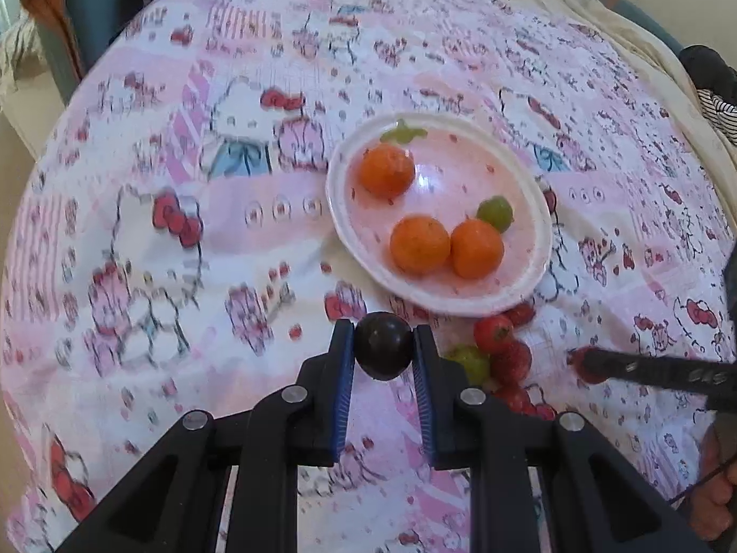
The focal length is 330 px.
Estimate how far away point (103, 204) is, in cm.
17.8
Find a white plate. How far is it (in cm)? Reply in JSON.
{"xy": [537, 228], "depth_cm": 27.3}
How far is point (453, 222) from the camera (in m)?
0.278
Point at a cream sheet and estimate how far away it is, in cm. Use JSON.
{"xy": [620, 30], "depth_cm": 62.8}
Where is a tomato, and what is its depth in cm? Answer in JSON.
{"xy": [492, 333], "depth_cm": 19.7}
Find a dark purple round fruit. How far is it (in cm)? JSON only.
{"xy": [382, 346], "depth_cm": 11.0}
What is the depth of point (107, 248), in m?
0.175
